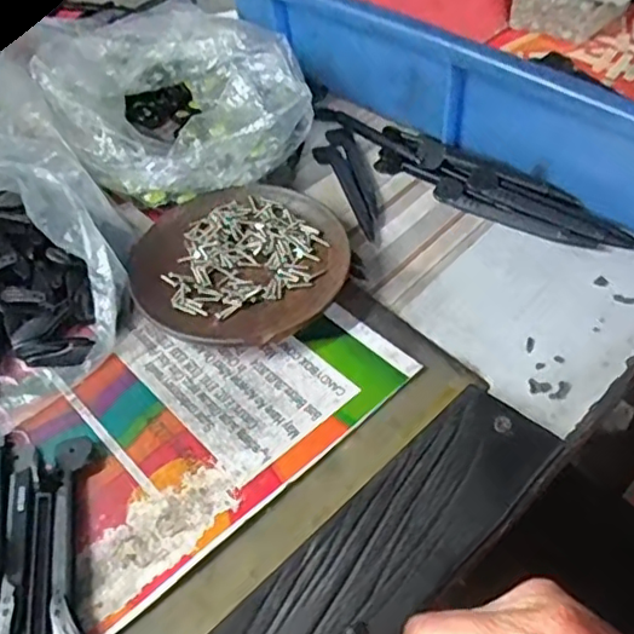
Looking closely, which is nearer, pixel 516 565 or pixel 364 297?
pixel 364 297

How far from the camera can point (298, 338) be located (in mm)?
348

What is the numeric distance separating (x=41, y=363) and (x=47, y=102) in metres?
0.156

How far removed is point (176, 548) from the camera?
273mm

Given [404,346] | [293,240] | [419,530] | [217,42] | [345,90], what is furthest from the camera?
[345,90]

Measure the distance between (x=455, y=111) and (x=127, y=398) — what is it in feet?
0.855

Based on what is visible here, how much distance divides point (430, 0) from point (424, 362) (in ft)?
1.051

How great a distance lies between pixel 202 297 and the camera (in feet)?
1.183

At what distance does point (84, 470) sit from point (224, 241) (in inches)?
5.89

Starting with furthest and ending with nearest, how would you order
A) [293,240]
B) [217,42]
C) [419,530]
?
[217,42], [293,240], [419,530]

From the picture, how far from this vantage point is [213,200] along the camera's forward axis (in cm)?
40.8

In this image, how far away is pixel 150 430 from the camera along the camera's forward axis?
31.5 centimetres

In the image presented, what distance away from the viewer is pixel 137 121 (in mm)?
489

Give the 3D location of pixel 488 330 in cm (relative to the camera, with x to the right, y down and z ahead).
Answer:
(8.8, 0.7, 34.8)

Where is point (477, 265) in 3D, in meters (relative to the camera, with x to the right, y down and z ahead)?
(0.089, -0.029, 0.380)

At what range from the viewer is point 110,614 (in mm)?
257

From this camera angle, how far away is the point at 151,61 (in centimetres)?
45.5

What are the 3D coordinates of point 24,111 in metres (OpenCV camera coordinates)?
(-0.161, -0.113, 0.384)

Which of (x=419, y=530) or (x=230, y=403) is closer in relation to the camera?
(x=419, y=530)

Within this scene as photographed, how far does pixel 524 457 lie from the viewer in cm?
28.6

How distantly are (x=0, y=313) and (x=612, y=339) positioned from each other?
0.312 m

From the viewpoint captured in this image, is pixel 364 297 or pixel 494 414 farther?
pixel 364 297

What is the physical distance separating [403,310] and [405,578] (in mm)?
149
